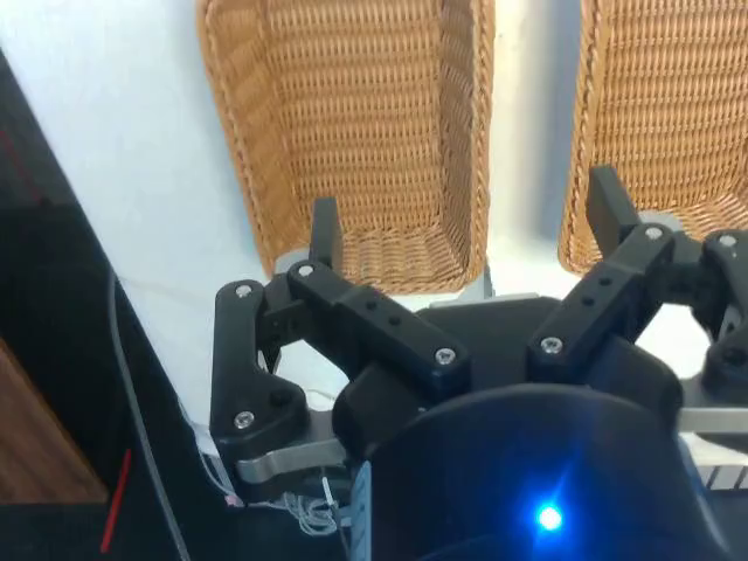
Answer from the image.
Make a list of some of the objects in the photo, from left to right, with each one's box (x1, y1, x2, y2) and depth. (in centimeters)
- brown wicker basket: [198, 0, 494, 293], 57.7 cm
- brown wicker basket: [559, 0, 748, 272], 56.2 cm

